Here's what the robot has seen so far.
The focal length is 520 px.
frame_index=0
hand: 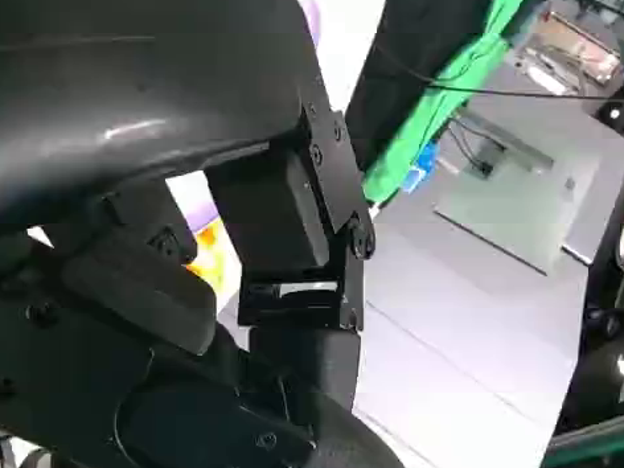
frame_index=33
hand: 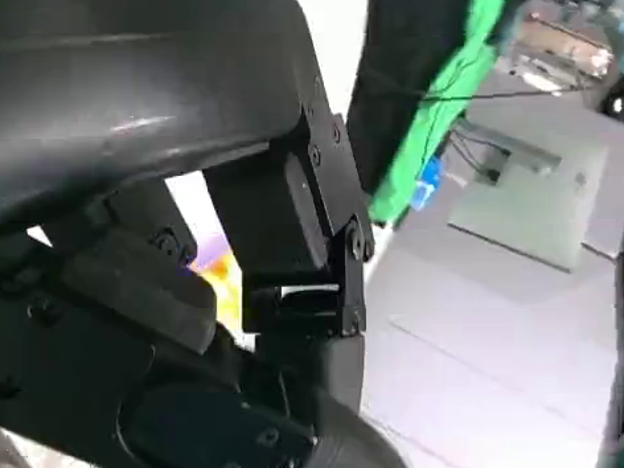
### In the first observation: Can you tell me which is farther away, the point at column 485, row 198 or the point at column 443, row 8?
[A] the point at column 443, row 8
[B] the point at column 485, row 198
B

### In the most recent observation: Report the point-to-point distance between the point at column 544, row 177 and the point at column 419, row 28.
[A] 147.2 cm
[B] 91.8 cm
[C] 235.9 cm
B

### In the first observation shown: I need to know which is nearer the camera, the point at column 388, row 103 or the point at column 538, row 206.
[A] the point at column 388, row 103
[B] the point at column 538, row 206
A

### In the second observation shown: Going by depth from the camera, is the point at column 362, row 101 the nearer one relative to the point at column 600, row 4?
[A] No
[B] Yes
B

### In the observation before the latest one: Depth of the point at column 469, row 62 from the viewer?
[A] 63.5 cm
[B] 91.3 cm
B

